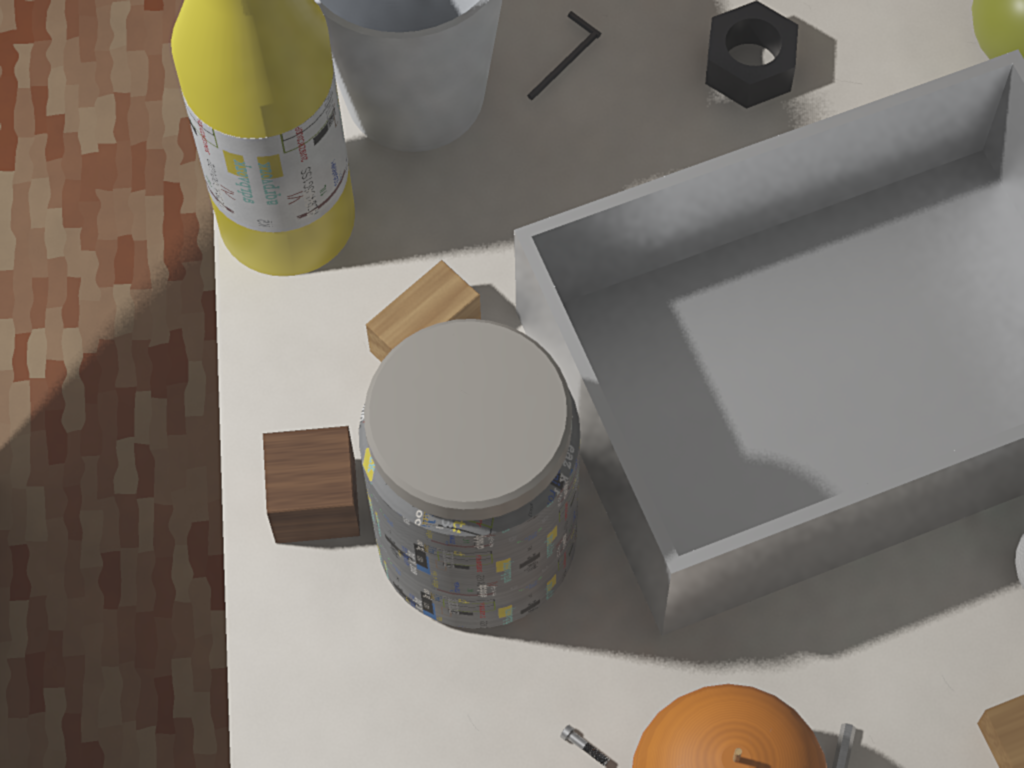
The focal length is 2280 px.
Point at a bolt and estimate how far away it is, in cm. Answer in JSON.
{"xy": [583, 745], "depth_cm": 88.9}
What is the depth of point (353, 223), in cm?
99.1
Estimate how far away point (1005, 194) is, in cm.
99.2
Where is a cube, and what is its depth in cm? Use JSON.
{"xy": [311, 484], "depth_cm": 90.5}
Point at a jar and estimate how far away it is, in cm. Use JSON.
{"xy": [472, 472], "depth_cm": 80.5}
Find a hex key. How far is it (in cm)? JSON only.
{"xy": [570, 57], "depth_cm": 102.4}
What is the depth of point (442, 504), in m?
0.801
